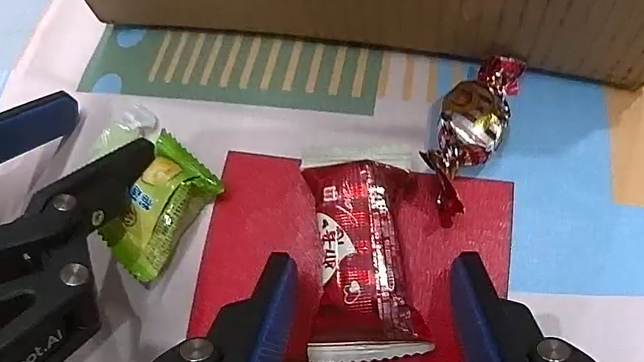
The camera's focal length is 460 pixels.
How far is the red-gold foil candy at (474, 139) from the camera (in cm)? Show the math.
Physical size: about 1.9 cm
Endpoints: (437, 125), (496, 148)
Size in the image = sqrt((496 - 437)^2 + (148 - 125)^2) = 63 px
Depth = focal length * physical size / size in the image = 460 * 1.9 / 63 = 13.9 cm
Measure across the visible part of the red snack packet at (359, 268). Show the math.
Physical size: about 5.8 cm
Endpoints: (347, 162), (371, 360)
Size in the image = sqrt((371 - 347)^2 + (360 - 162)^2) = 199 px
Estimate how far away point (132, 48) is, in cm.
18.0
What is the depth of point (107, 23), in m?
0.18
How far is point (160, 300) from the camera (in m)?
0.13
